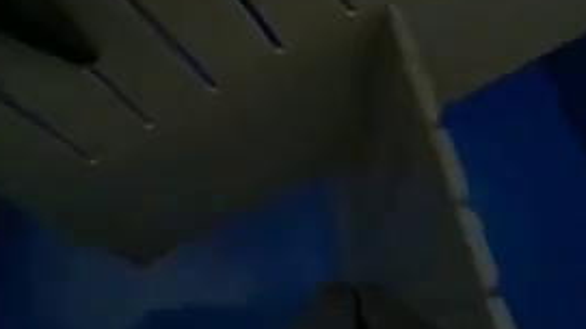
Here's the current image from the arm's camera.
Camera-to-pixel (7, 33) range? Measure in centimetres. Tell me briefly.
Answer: The depth of pixel (7, 33) is 22 cm.
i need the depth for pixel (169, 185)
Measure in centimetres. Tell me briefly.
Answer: Looking through the camera, pixel (169, 185) is about 29 cm away.
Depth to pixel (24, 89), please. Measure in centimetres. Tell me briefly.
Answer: Relative to the camera, pixel (24, 89) sits at a depth of 24 cm.
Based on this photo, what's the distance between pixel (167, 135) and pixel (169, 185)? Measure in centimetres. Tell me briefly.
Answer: As the crow flies, pixel (167, 135) to pixel (169, 185) is 3 cm.
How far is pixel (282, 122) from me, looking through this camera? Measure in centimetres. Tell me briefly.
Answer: Along the camera's viewing axis, pixel (282, 122) is 28 cm out.
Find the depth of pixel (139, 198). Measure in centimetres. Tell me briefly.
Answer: The estimated depth of pixel (139, 198) from the camera is 30 cm.
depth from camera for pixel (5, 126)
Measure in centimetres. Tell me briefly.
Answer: The camera is separated from pixel (5, 126) by 25 cm.
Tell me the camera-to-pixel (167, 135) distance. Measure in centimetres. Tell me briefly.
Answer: The depth of pixel (167, 135) is 27 cm.
